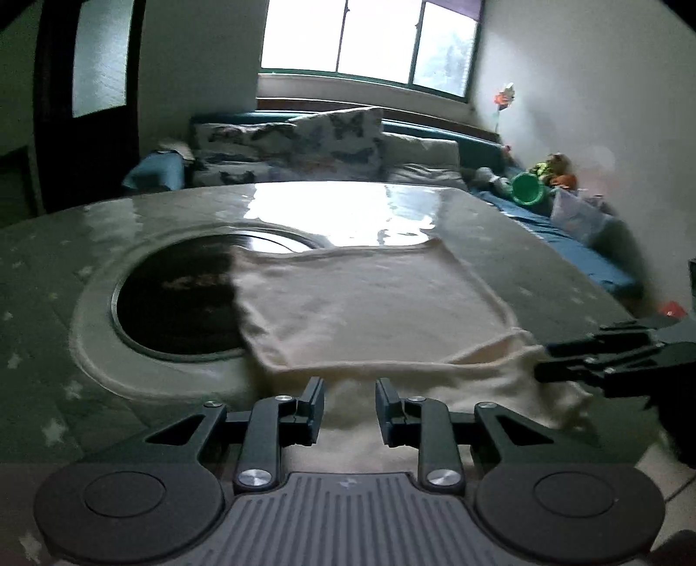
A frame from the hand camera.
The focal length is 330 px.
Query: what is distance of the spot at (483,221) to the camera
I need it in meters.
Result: 0.59 m
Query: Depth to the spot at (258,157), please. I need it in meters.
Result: 1.63 m
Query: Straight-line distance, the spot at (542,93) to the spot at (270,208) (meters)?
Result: 2.59 m
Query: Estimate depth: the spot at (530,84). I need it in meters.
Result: 1.86 m
